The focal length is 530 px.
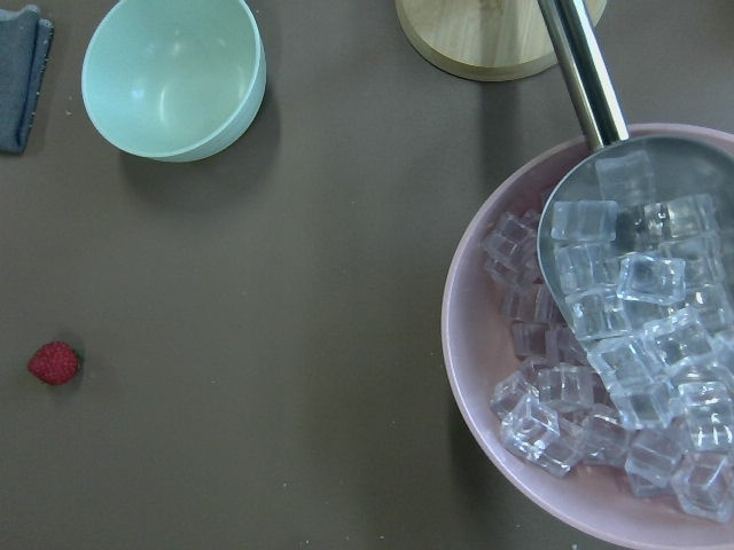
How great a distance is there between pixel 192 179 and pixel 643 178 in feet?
1.024

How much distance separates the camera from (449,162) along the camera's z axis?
0.374m

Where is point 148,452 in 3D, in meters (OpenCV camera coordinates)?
(-0.160, 0.130, 0.386)

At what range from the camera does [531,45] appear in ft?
1.192

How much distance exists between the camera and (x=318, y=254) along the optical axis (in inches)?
15.07

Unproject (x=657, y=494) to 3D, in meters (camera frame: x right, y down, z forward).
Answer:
(0.147, 0.113, 0.269)

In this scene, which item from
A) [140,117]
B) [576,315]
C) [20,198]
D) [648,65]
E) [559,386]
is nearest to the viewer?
[576,315]

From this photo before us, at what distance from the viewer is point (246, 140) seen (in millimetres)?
407

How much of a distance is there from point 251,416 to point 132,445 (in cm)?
9.5

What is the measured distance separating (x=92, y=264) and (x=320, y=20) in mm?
261

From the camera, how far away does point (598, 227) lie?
26.3 cm

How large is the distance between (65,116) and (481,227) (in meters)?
0.369

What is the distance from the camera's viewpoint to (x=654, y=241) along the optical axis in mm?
259

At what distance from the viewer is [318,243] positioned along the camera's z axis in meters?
0.384

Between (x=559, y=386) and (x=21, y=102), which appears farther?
(x=21, y=102)

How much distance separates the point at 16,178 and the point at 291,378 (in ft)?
0.965

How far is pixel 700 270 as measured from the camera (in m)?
0.253

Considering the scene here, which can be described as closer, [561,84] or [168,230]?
[561,84]

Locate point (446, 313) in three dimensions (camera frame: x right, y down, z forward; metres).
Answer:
(0.039, 0.020, 0.263)

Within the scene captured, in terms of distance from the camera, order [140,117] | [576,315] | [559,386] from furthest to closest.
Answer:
[140,117] → [559,386] → [576,315]

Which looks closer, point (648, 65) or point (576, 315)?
point (576, 315)

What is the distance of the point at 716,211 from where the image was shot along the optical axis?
0.252 meters

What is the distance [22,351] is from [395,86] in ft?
1.166
